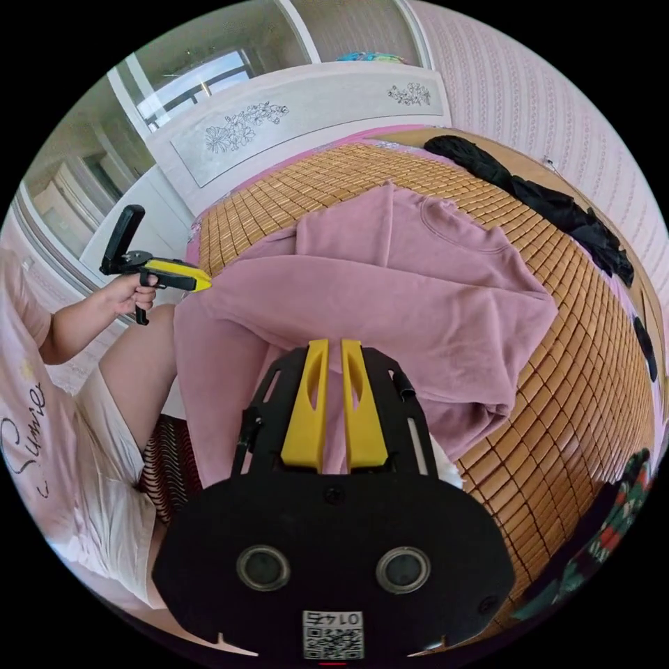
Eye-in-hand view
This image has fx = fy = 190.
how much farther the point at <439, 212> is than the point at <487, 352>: 10 centimeters
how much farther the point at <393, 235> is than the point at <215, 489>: 26 centimeters
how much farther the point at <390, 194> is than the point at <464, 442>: 15 centimeters
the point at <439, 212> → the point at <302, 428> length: 40 centimeters
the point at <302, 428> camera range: 7 centimeters
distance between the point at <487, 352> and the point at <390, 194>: 34 centimeters
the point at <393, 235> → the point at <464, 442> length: 32 centimeters
